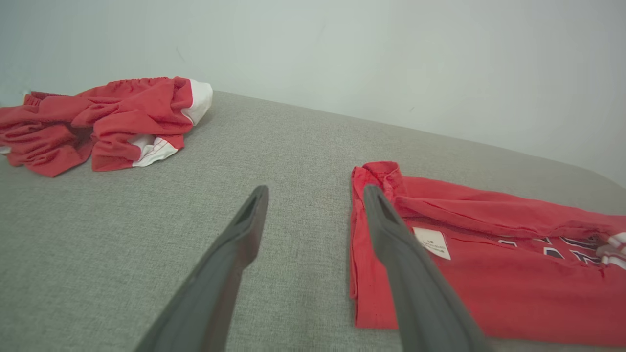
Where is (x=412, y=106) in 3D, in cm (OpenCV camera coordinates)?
(25.0, -20.4, 59.3)

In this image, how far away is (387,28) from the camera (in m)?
0.496

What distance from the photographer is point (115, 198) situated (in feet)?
0.648

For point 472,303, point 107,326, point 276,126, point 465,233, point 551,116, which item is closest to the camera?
point 107,326

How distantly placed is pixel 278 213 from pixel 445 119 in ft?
1.902

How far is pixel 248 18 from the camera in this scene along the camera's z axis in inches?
19.41

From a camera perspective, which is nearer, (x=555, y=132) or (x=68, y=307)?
(x=68, y=307)

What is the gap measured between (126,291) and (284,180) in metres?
0.153

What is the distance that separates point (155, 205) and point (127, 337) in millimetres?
101

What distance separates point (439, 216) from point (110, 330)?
258mm

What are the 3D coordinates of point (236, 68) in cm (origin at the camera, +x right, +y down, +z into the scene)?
(-18.0, -28.1, 55.2)

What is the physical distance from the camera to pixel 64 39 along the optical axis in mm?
517

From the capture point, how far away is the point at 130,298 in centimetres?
14.8

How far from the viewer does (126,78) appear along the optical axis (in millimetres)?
570

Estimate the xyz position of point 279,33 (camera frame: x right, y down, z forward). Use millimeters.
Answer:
(-72, -335, 508)

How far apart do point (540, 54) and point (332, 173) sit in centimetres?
62.3

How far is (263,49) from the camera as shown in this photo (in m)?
0.528

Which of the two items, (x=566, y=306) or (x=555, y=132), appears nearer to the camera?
(x=566, y=306)

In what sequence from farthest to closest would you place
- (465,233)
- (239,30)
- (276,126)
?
(239,30) > (276,126) > (465,233)

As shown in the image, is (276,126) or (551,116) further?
(551,116)

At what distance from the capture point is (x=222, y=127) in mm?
309

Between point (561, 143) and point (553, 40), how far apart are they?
0.961ft

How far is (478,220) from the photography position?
216 millimetres
